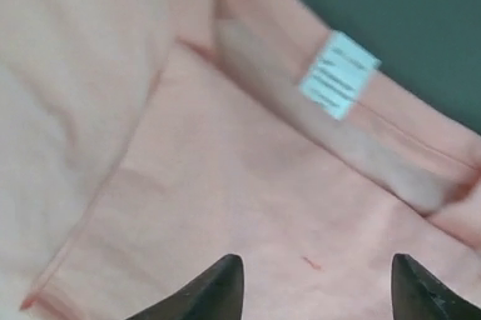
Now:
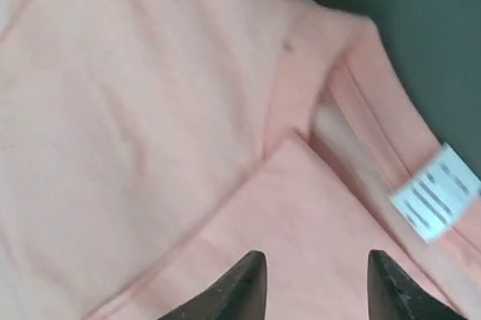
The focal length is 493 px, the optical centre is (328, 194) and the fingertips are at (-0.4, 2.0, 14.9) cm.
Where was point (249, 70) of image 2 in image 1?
[145, 9]
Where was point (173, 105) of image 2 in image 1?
[86, 65]
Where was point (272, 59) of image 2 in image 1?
out of view
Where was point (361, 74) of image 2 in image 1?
out of view
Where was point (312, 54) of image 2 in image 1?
out of view
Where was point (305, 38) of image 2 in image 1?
out of view
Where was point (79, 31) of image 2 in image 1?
out of view
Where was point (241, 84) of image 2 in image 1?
[140, 24]
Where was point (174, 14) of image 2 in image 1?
out of view
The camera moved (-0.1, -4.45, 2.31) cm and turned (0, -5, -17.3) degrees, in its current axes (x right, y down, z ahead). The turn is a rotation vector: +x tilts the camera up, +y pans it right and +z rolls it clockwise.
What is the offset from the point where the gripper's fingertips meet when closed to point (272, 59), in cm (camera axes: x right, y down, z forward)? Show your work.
Same point in image 1: out of view, so can't triangulate
Depth ≈ 19.7 cm
Right of the camera = (x - centre x) * depth / focal length = (272 - 328) * 19.7 / 493 = -2.2 cm
Down from the camera = (y - centre y) * depth / focal length = (59 - 194) * 19.7 / 493 = -5.4 cm
Offset = (right, down, depth) - fingertips = (-2.2, -5.4, 19.7) - (-0.4, 2.0, 14.9) = (-1.8, -7.4, 4.8) cm
Is that point where the fingertips would close? no
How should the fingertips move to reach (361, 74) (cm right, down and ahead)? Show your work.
Same point in image 1: out of view, so can't triangulate
Depth ≈ 20.1 cm
Right of the camera = (x - centre x) * depth / focal length = (361 - 328) * 20.1 / 493 = 1.3 cm
Down from the camera = (y - centre y) * depth / focal length = (74 - 194) * 20.1 / 493 = -4.9 cm
Offset = (right, down, depth) - fingertips = (1.3, -4.9, 20.1) - (-0.4, 2.0, 14.9) = (1.7, -6.9, 5.2) cm
Is that point where the fingertips would close? no
